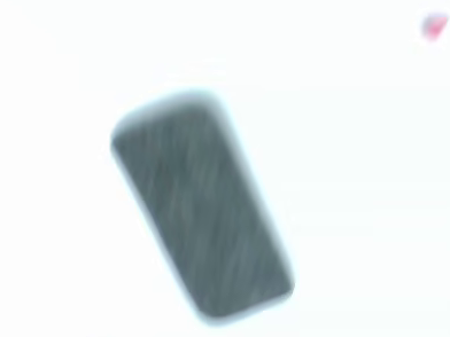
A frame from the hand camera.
From the image, estimate how long the eraser really is. Answer in a sentence. Answer: I'd put the eraser at 10.3 cm.
Could you estimate how far the eraser is from the camera? Answer in a sentence. Answer: It's 30.9 cm away.
Do you know how wide the eraser is? Answer in a sentence. Answer: I'd put it at 4.6 cm.
